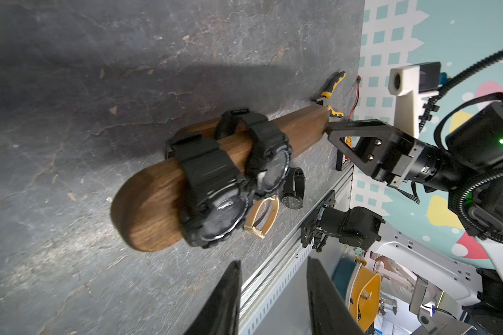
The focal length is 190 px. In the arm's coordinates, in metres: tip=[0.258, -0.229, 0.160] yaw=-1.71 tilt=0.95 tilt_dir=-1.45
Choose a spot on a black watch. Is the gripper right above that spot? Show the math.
Black watch: at (219, 199)
Where the gripper would land: (217, 237)
Offset right in the image ≈ -0.001 m
Offset up in the image ≈ 0.026 m
Image right, in the arm's axes = (cos(yaw), sin(yaw)) = (cos(-1.71), sin(-1.71)) = (-0.139, -0.990)
Image up, in the arm's axes = (-sin(yaw), cos(yaw)) = (0.990, -0.139)
Move = offset right · image right + offset up · image up = -0.001 · (-0.139, -0.990) + 0.026 · (0.990, -0.139) = (0.026, -0.003) m
New position = tip + move = (0.258, -0.229) + (0.026, -0.003) = (0.284, -0.232) m
Length of the move = √(0.026² + (-0.003)²) = 0.026 m
Lined up (within 0.02 m)? 0.026 ≥ 0.02, so no
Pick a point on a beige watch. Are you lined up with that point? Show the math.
Beige watch: at (251, 227)
Where the gripper would land: (217, 237)
Offset right in the image ≈ 0.113 m
Offset up in the image ≈ -0.079 m (measured in the arm's xy plane; from this camera angle, the point appears above the landing spot)
Image right, in the arm's axes = (cos(yaw), sin(yaw)) = (cos(-1.71), sin(-1.71)) = (-0.139, -0.990)
Image up, in the arm's axes = (-sin(yaw), cos(yaw)) = (0.990, -0.139)
Move = offset right · image right + offset up · image up = 0.113 · (-0.139, -0.990) + (-0.079) · (0.990, -0.139) = (-0.094, -0.101) m
New position = tip + move = (0.258, -0.229) + (-0.094, -0.101) = (0.164, -0.330) m
Length of the move = √((-0.094)² + (-0.101)²) = 0.138 m
Lined up (within 0.02 m)? 0.138 ≥ 0.02, so no
